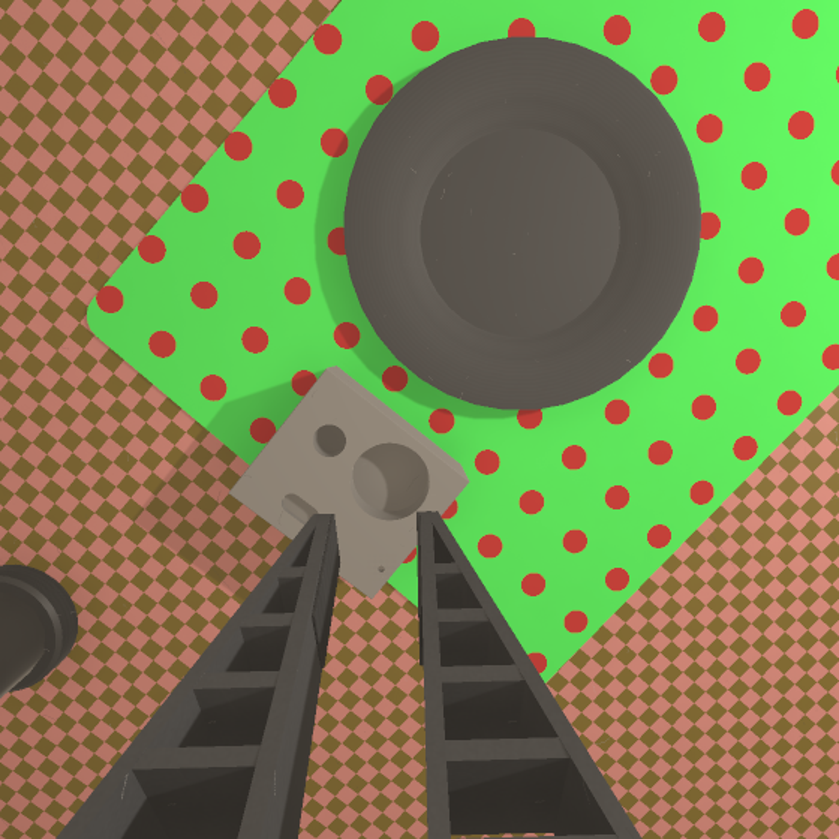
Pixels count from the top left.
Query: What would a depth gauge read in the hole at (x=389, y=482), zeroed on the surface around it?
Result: ~0.02 m
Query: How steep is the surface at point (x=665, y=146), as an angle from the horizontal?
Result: ~10°
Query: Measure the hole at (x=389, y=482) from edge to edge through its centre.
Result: ~0.05 m
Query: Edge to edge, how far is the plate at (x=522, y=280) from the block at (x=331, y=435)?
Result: ~0.03 m
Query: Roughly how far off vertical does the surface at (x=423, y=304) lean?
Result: ~73°
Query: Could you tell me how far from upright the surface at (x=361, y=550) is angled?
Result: ~90°
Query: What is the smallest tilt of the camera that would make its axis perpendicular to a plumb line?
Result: ~82°
